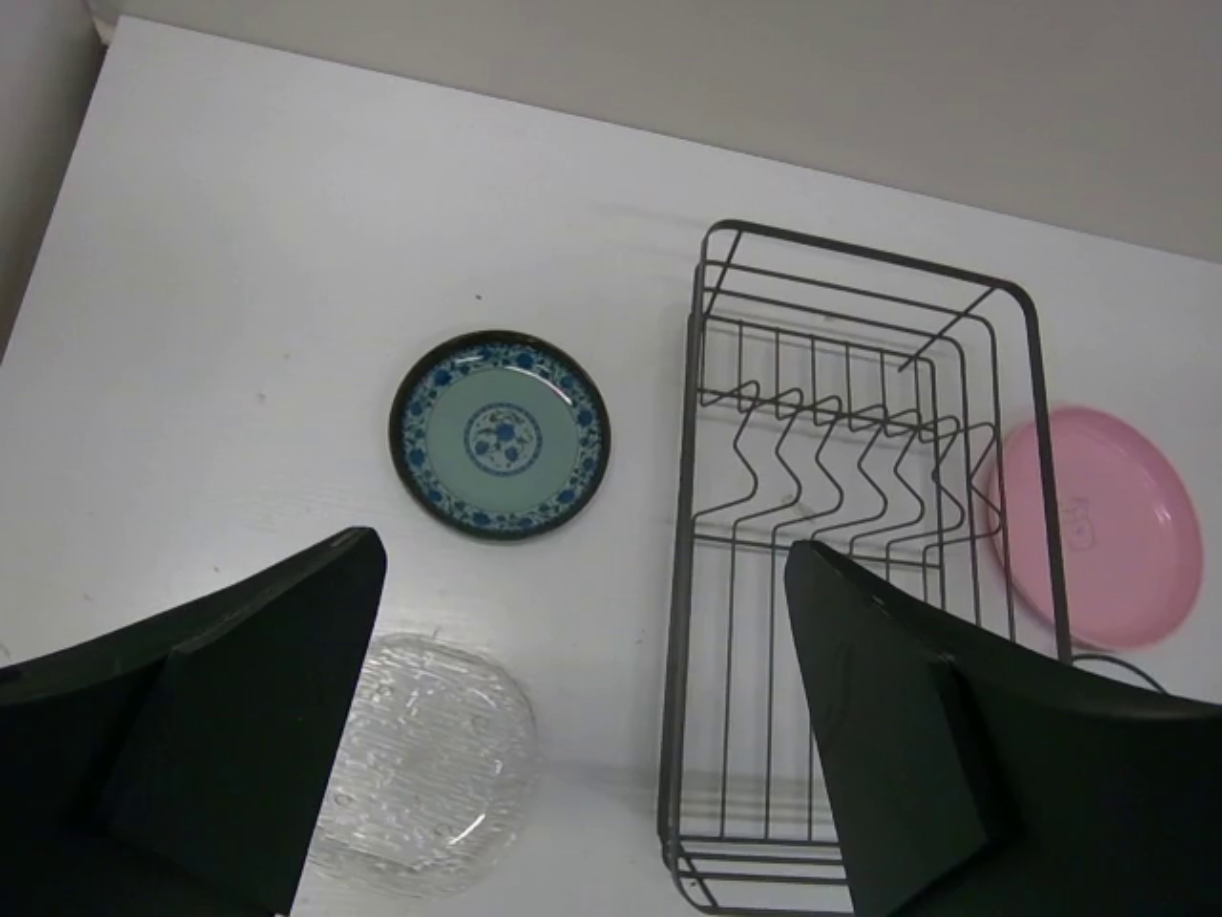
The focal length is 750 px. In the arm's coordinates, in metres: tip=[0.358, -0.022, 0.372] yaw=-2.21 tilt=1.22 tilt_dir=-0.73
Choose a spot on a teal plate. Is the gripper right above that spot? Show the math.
Teal plate: at (499, 419)
Spot straight below the gripper: (469, 664)
Error right in the image: about 0.009 m
Error up in the image: about 0.167 m
Image right, in the arm's axes = (cos(yaw), sin(yaw)) = (cos(-2.21), sin(-2.21)) = (-0.597, -0.803)
Image up, in the arm's axes = (-sin(yaw), cos(yaw)) = (0.803, -0.597)
Move = error right * image right + error up * image up = 0.009 * (-0.597, -0.803) + 0.167 * (0.803, -0.597) = (0.129, -0.107) m
New position = tip + move = (0.358, -0.022) + (0.129, -0.107) = (0.487, -0.129) m
Length of the move = sqrt(0.129^2 + (-0.107)^2) = 0.168 m
Lined up (within 0.02 m)? 0.168 >= 0.02, so no
